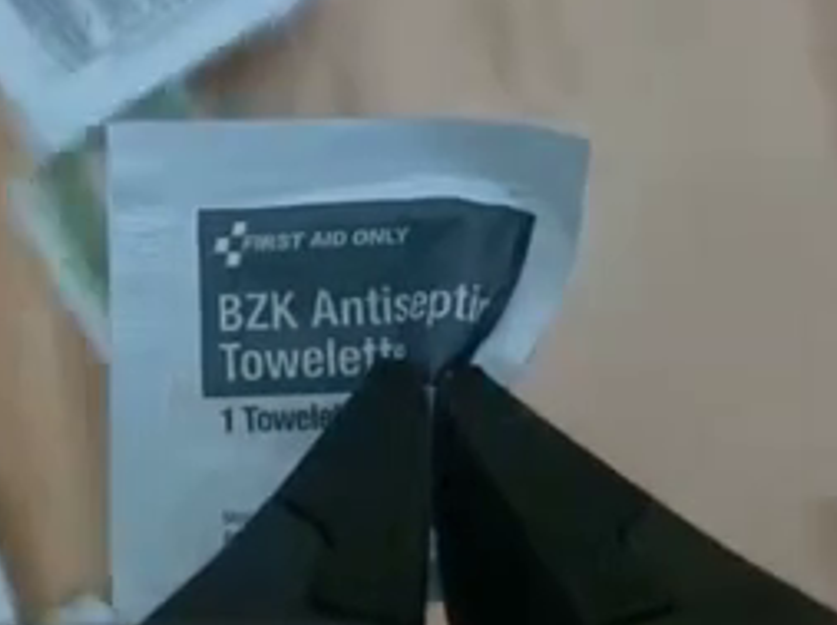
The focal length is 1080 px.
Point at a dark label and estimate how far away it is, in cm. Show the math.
Pixel: (358, 282)
Endpoints: (203, 304), (510, 291)
Apparent size = sqrt((510 - 203)^2 + (304 - 291)^2) = 307 px
Physical size ≈ 3.1 cm
Depth = focal length * physical size / apparent size = 1080 * 3.1 / 307 = 10.9 cm
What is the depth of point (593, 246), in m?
0.172
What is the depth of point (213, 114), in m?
0.171
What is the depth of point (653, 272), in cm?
17.2
